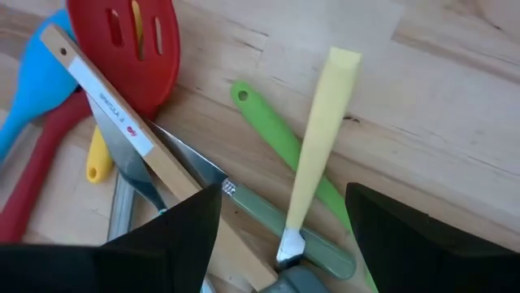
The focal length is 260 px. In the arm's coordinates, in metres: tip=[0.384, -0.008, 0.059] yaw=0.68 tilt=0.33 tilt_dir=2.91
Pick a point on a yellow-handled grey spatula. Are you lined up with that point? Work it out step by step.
Yellow-handled grey spatula: at (321, 138)
Going straight down, the gripper lands at: (294, 169)
Error right in the image ≈ 0.014 m
Error up in the image ≈ 0.019 m
Image right, in the arm's axes = (cos(yaw), sin(yaw)) = (cos(0.68), sin(0.68)) = (0.778, 0.629)
Image up, in the arm's axes = (-sin(yaw), cos(yaw)) = (-0.629, 0.778)
Move = error right × image right + error up × image up = 0.014 × (0.778, 0.629) + 0.019 × (-0.629, 0.778) = (-0.001, 0.024) m
New position = tip + move = (0.384, -0.008) + (-0.001, 0.024) = (0.383, 0.016) m
Length of the move = √((-0.001)² + 0.024²) = 0.024 m
Lined up (within 0.02 m)? 0.024 ≥ 0.02, so no
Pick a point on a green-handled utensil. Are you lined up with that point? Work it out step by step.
Green-handled utensil: at (272, 134)
Going straight down, the gripper lands at: (294, 169)
Error right in the image ≈ -0.017 m
Error up in the image ≈ 0.020 m
Image right, in the arm's axes = (cos(yaw), sin(yaw)) = (cos(0.68), sin(0.68)) = (0.778, 0.629)
Image up, in the arm's axes = (-sin(yaw), cos(yaw)) = (-0.629, 0.778)
Move = error right × image right + error up × image up = -0.017 × (0.778, 0.629) + 0.020 × (-0.629, 0.778) = (-0.026, 0.005) m
New position = tip + move = (0.384, -0.008) + (-0.026, 0.005) = (0.358, -0.003) m
Length of the move = √((-0.026)² + 0.005²) = 0.026 m
Lined up (within 0.02 m)? 0.026 ≥ 0.02, so no
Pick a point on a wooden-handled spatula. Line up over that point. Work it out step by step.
Wooden-handled spatula: at (123, 122)
Going straight down, the gripper lands at: (294, 169)
Error right in the image ≈ -0.109 m
Error up in the image ≈ 0.028 m
Image right, in the arm's axes = (cos(yaw), sin(yaw)) = (cos(0.68), sin(0.68)) = (0.778, 0.629)
Image up, in the arm's axes = (-sin(yaw), cos(yaw)) = (-0.629, 0.778)
Move = error right × image right + error up × image up = -0.109 × (0.778, 0.629) + 0.028 × (-0.629, 0.778) = (-0.102, -0.047) m
New position = tip + move = (0.384, -0.008) + (-0.102, -0.047) = (0.282, -0.055) m
Length of the move = √((-0.102)² + (-0.047)²) = 0.112 m
Lined up to begin with (within 0.02 m)? 0.112 ≥ 0.02, so no
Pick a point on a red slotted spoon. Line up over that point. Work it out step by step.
Red slotted spoon: at (134, 49)
Going straight down, the gripper lands at: (294, 169)
Error right in the image ≈ -0.106 m
Error up in the image ≈ 0.076 m
Image right, in the arm's axes = (cos(yaw), sin(yaw)) = (cos(0.68), sin(0.68)) = (0.778, 0.629)
Image up, in the arm's axes = (-sin(yaw), cos(yaw)) = (-0.629, 0.778)
Move = error right × image right + error up × image up = -0.106 × (0.778, 0.629) + 0.076 × (-0.629, 0.778) = (-0.130, -0.008) m
New position = tip + move = (0.384, -0.008) + (-0.130, -0.008) = (0.254, -0.016) m
Length of the move = √((-0.130)² + (-0.008)²) = 0.130 m
Lined up to begin with (within 0.02 m)? 0.130 ≥ 0.02, so no
